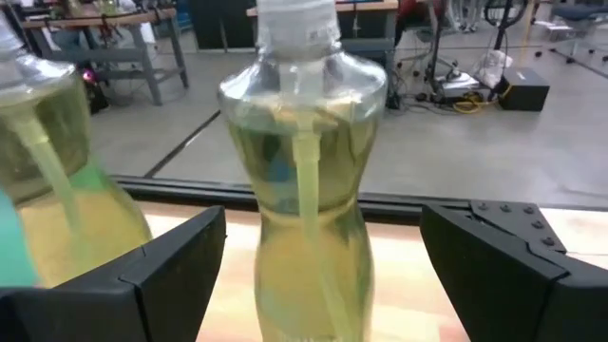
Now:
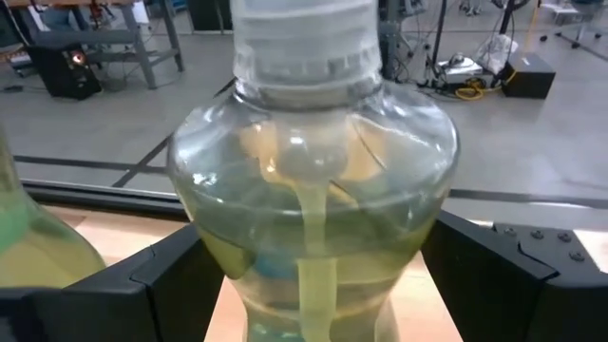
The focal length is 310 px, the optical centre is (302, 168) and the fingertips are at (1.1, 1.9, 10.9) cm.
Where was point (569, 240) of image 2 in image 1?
[532, 212]
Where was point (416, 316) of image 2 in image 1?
[400, 277]
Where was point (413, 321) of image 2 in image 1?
[397, 282]
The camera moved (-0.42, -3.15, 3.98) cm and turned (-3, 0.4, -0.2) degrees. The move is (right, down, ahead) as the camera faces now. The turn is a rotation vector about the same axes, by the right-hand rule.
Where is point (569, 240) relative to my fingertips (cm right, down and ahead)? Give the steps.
Same point in image 1: (532, 212)
Lens distortion: small
With the camera's turn undone = (532, 212) rotated by (3, -0.4, 0.2) degrees = (527, 196)
Parallax in y = 196 − 240 = -44 px
Pixels from centre = 196 − 168 = 28 px
Depth = (focal length × move down − pixels from centre × move ahead) ÷ parallax = (310 × (-3.15) − 28 × 3.98) ÷ (-44) = (-976.5 − 111.44) ÷ (-44) = -1087.94 ÷ (-44) = 24.7 cm
Right of the camera ≈ 21.6 cm
Down from the camera ≈ 5.8 cm
Offset = (right, down, depth) − fingertips = (21.6, 5.8, 24.7) − (1.1, 1.9, 10.9) = (20.5, 3.9, 13.8) cm
Between the fingers? no
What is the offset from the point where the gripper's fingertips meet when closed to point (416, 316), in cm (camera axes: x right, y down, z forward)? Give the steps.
Same point in image 1: (400, 277)
Lens distortion: small
With the camera's turn undone = (400, 277) rotated by (3, -0.4, 0.2) degrees = (396, 259)
Parallax in y = 259 − 316 = -57 px
Pixels from centre = 259 − 168 = 91 px
Depth = (focal length × move down − pixels from centre × move ahead) ÷ parallax = (310 × (-3.15) − 91 × 3.98) ÷ (-57) = (-976.5 − 362.18) ÷ (-57) = -1338.68 ÷ (-57) = 23.5 cm
Right of the camera ≈ 8.8 cm
Down from the camera ≈ 11.3 cm
Offset = (right, down, depth) − fingertips = (8.8, 11.3, 23.5) − (1.1, 1.9, 10.9) = (7.7, 9.4, 12.6) cm
Between the fingers? no
